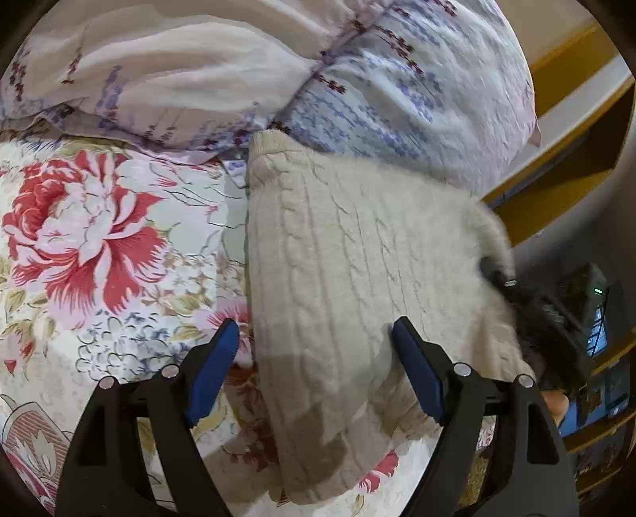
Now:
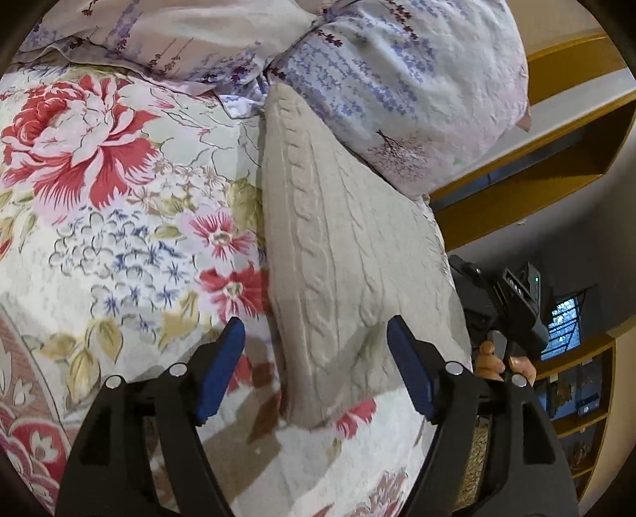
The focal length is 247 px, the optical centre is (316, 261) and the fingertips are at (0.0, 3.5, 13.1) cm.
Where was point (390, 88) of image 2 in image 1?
[400, 132]
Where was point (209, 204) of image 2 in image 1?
[225, 296]
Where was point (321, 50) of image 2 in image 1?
[324, 99]
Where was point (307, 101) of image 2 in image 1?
[308, 148]
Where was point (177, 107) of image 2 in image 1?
[180, 183]
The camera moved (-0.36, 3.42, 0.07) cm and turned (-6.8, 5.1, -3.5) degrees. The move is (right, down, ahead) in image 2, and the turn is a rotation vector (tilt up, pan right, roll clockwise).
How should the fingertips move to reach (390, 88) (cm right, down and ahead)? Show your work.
Match in image 1: (400, 132)
Lens distortion: too large to triangulate
Depth by eye ≈ 22.2 cm
Right of the camera ≈ 8.4 cm
Down from the camera ≈ -19.8 cm
Offset = (right, down, depth) - fingertips = (8.4, -19.8, 22.2) - (0.0, 3.5, 13.1) = (8.4, -23.3, 9.1) cm
Would closing now pinch that exact spot? no
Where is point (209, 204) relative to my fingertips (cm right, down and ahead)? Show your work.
Match in image 1: (225, 296)
Lens distortion: too large to triangulate
Depth by eye ≈ 13.3 cm
Right of the camera ≈ -6.3 cm
Down from the camera ≈ -3.4 cm
Offset = (right, down, depth) - fingertips = (-6.3, -3.4, 13.3) - (0.0, 3.5, 13.1) = (-6.3, -6.9, 0.2) cm
Would closing now pinch that exact spot? no
